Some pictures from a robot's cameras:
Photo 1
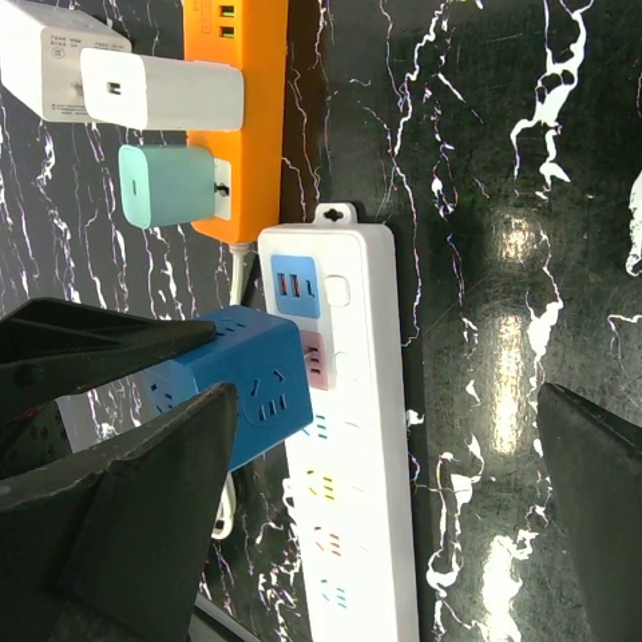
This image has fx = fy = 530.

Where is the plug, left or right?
Left
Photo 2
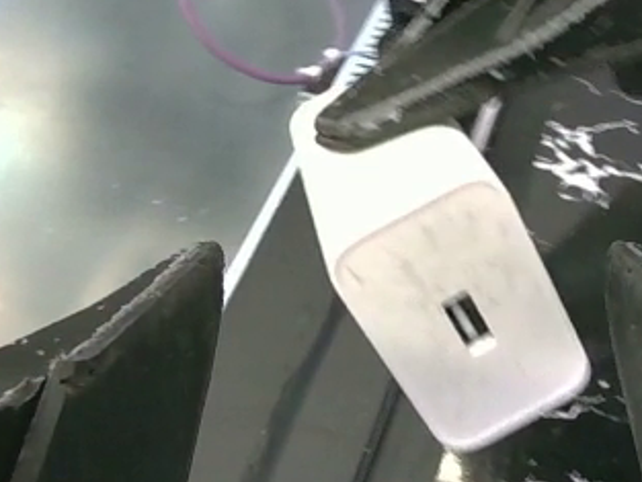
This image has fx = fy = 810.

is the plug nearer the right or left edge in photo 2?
Right
